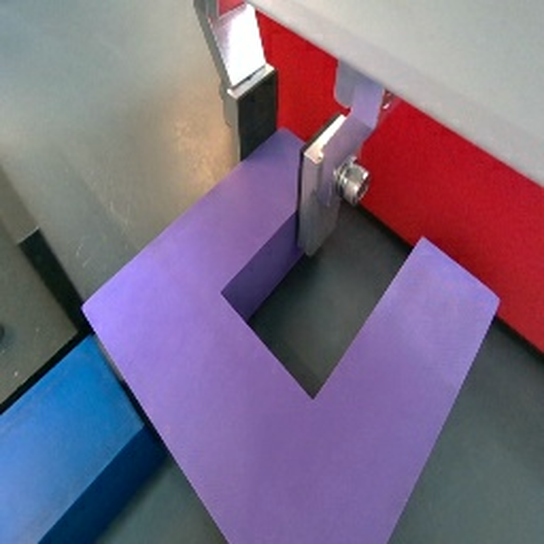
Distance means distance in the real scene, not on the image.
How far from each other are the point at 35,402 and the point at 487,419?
15.6 centimetres

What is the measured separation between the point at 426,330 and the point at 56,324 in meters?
0.141

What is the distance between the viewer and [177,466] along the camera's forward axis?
0.381 feet

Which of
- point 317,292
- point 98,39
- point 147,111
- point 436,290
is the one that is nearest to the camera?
point 436,290

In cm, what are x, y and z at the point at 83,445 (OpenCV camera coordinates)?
(-5.0, 3.6, 9.0)

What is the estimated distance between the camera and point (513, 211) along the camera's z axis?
0.116m

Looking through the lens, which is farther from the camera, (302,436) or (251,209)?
(251,209)

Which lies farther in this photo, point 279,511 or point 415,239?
point 415,239

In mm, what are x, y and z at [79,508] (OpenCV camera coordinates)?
(-50, 48, 89)

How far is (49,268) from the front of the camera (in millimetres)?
107

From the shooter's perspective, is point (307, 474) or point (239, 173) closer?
point (307, 474)

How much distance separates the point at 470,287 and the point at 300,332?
0.218 ft

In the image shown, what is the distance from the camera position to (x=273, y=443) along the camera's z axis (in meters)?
0.098

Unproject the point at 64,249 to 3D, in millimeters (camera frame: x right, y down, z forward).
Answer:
(-95, -8, 155)

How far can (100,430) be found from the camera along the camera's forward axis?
0.092 metres

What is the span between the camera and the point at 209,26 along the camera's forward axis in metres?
0.128

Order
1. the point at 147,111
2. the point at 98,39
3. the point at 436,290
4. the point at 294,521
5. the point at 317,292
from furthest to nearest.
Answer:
the point at 98,39 > the point at 147,111 > the point at 317,292 > the point at 436,290 > the point at 294,521

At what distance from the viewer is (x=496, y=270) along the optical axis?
0.428 ft

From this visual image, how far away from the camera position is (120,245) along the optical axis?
15.7 cm

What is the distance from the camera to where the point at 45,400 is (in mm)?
95

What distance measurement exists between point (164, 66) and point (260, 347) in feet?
0.581

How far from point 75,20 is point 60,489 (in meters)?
0.259

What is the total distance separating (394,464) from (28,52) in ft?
0.933
